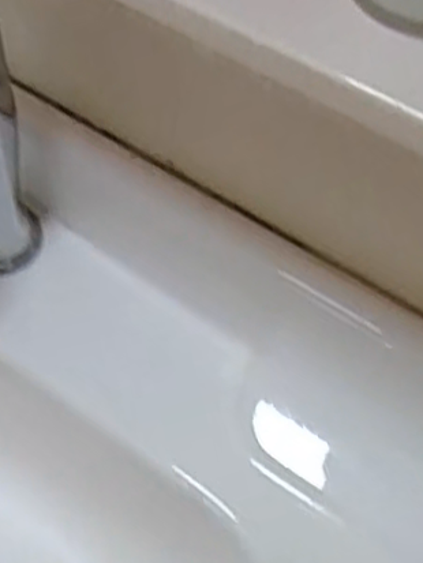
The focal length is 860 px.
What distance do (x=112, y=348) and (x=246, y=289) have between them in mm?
96

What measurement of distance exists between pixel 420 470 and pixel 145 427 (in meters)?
0.17

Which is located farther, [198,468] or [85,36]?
[198,468]

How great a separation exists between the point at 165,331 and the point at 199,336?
0.074 feet

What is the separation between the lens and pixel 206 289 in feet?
1.77

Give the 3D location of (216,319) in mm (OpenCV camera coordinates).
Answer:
(3, 23, 539)

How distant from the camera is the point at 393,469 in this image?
51.5 centimetres

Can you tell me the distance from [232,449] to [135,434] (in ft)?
0.20

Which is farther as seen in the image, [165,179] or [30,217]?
[30,217]

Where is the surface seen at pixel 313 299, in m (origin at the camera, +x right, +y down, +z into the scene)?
(0.061, 0.010, 0.521)

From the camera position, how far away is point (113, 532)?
54.6cm

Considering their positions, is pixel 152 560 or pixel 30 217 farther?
pixel 30 217

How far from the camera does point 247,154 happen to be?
53.4 cm

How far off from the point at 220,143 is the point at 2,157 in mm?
134

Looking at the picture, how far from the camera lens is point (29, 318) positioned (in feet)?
1.87

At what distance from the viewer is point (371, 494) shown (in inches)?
20.30

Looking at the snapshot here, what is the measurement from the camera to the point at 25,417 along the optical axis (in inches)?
22.59

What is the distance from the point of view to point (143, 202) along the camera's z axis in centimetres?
54.8

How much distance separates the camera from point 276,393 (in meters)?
0.53

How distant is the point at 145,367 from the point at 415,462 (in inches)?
6.73

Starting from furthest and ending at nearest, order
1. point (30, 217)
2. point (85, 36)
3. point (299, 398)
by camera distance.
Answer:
point (30, 217)
point (299, 398)
point (85, 36)

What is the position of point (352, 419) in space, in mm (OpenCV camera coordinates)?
(83, 80, 521)

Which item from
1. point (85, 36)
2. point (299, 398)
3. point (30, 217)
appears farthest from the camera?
point (30, 217)
